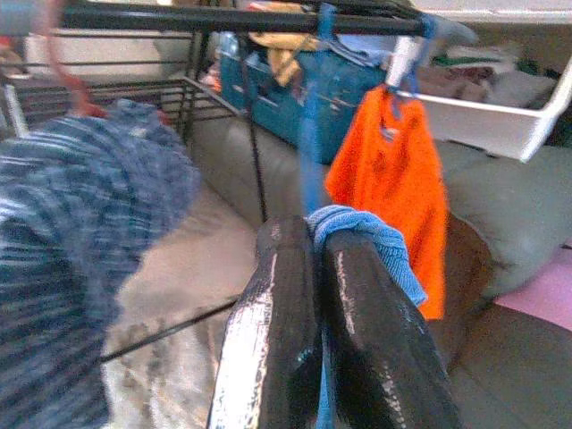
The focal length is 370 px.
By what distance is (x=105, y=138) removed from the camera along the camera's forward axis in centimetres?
28.1

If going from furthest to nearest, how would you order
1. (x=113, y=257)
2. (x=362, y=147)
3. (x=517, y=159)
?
(x=517, y=159)
(x=362, y=147)
(x=113, y=257)

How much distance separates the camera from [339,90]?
2.802 feet

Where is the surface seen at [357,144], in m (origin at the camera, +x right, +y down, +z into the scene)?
(0.109, -0.109, 0.576)

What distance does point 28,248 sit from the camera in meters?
0.231

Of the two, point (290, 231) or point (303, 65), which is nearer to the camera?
point (290, 231)

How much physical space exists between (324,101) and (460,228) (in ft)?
1.413

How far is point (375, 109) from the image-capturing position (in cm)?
54.4

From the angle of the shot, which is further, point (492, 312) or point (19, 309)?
point (492, 312)

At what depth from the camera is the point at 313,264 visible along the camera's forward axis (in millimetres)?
75

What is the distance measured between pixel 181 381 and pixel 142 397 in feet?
0.292

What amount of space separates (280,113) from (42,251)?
0.848 meters

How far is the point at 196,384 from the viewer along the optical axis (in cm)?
85.2

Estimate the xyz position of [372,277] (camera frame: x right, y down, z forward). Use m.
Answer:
(0.015, 0.012, 0.066)

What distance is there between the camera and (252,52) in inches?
40.53

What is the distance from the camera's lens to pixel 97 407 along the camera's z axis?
0.954 ft

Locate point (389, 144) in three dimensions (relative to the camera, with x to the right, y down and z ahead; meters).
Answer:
(0.142, -0.097, 0.514)

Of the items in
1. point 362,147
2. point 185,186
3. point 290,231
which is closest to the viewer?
point 290,231

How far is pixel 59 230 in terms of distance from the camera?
0.796ft

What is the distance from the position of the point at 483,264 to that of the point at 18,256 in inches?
26.12

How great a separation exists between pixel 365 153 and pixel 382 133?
37 mm

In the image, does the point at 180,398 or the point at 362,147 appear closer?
the point at 362,147
